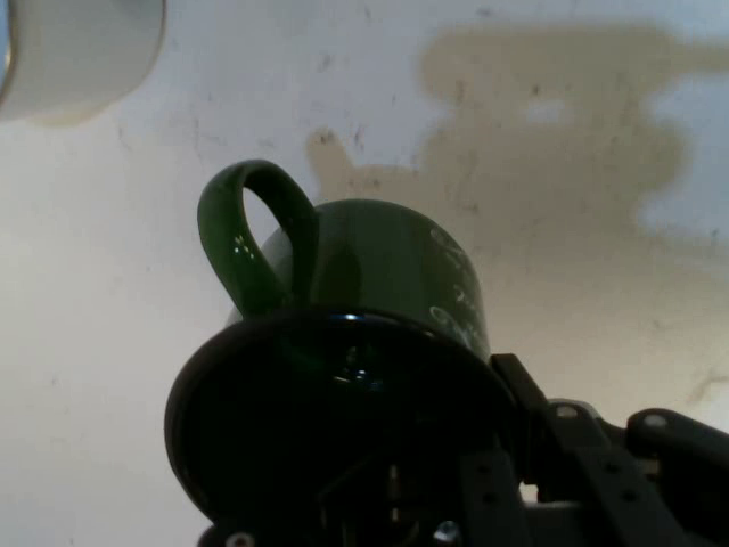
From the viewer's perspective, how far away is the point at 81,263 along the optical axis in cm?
39.6

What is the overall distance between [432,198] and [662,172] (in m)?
0.094

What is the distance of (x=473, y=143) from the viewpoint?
296mm

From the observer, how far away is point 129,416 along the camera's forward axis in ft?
1.404

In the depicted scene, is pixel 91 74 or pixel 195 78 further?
pixel 195 78

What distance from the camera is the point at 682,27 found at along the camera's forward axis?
256 millimetres

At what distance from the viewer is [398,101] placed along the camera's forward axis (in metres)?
0.301

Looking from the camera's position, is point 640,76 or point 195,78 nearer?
point 640,76

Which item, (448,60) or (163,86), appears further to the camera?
(163,86)

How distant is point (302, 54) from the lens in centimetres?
31.0

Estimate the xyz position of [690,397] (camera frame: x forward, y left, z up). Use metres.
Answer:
(0.303, -0.142, -0.054)

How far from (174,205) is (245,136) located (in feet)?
0.195

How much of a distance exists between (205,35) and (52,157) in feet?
0.390

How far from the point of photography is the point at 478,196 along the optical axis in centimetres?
30.3

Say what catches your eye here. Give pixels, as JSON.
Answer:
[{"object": "green mug", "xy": [376, 286]}]

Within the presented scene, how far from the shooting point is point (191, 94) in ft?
1.099

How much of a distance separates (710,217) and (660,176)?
0.026 metres

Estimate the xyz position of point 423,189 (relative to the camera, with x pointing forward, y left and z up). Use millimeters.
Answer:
(310, -26, 37)
